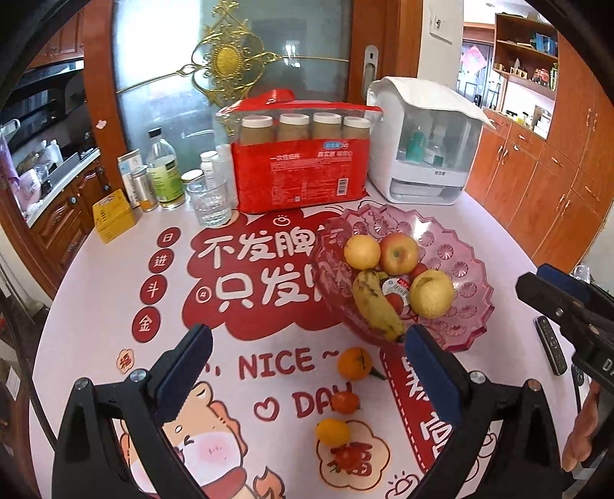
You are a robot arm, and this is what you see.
the spot at pixel (x=359, y=453) range from camera	18.5 cm.
depth order the spot at pixel (x=323, y=161) vs the spot at pixel (x=278, y=426) - farther	The spot at pixel (x=323, y=161).
the spot at pixel (x=299, y=463) range from camera	18.2 cm.
camera-to-spot at pixel (x=324, y=308) distance	32.8 cm.
